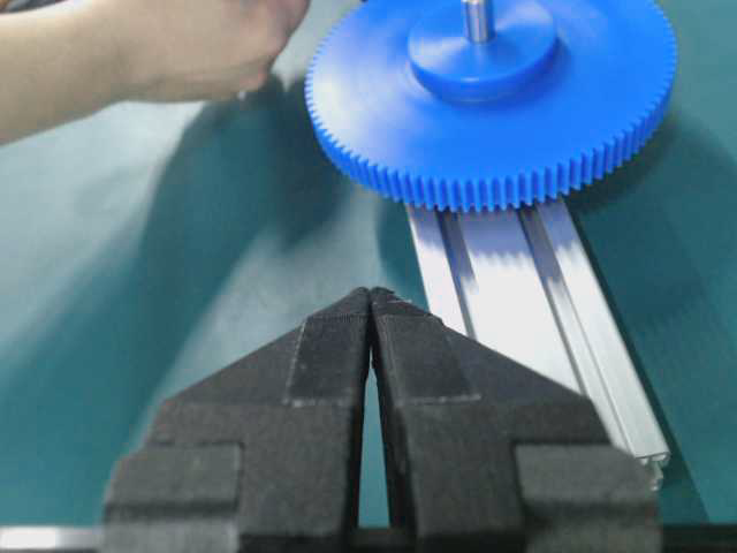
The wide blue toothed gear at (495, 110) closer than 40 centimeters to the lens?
yes
